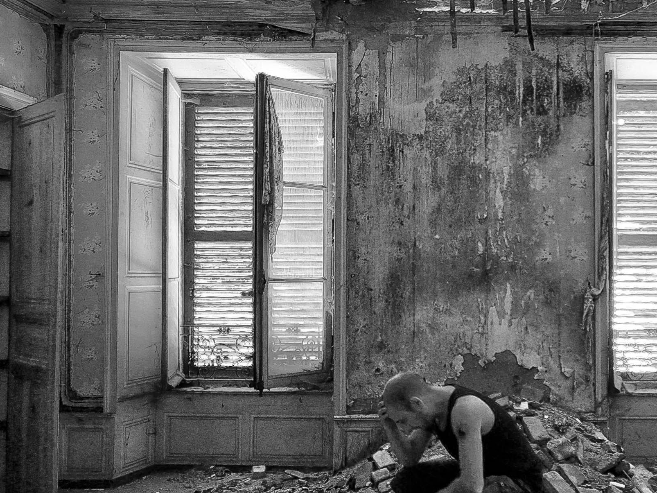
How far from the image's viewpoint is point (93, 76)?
547 cm

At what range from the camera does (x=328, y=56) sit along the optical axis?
524cm

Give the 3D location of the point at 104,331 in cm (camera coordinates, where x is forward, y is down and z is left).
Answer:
(531, 61, 152)

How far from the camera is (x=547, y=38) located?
4.78 m

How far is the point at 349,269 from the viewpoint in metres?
5.04

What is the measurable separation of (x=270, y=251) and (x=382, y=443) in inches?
70.3

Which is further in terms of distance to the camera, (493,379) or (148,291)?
(148,291)

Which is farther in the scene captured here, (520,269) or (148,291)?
(148,291)

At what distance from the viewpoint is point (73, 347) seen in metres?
5.41

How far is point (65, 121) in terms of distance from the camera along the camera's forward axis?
15.8 feet

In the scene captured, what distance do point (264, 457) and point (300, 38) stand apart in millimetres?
3220

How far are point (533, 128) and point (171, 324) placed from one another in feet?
10.8

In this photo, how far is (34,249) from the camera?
462 cm

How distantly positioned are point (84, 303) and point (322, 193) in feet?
6.16

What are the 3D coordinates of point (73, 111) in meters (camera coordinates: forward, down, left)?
(5.46, -0.99, 1.78)

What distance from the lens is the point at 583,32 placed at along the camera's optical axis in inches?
185

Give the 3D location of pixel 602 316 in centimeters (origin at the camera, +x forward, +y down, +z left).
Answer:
(462, 52, -201)

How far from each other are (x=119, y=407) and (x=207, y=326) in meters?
0.91

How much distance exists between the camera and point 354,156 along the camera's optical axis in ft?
16.6

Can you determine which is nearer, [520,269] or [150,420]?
[520,269]

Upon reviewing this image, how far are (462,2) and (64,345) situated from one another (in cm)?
381
